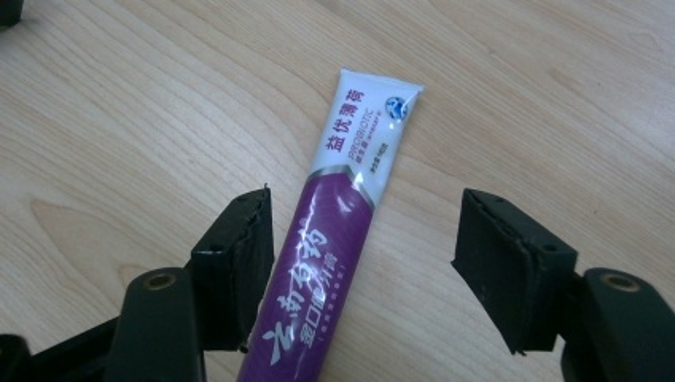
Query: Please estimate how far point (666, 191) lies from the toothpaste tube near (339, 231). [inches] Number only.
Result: 7.1
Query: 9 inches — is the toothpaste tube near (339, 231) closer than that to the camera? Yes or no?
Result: Yes
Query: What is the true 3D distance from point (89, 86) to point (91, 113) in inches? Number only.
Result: 0.7
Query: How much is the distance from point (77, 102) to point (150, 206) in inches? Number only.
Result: 2.9
